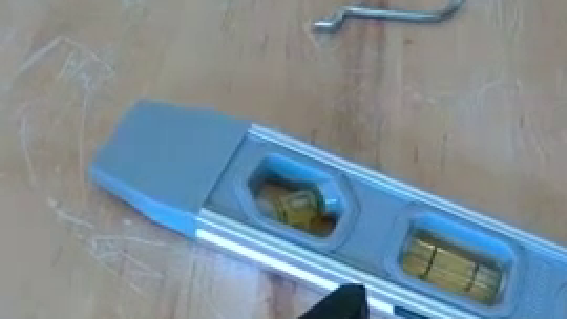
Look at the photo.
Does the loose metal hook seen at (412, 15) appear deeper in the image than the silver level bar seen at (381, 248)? Yes
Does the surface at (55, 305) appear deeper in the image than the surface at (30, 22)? No
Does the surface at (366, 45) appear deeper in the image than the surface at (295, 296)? Yes
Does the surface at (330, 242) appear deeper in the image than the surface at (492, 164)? No
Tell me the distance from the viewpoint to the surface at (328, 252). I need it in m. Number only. 0.203
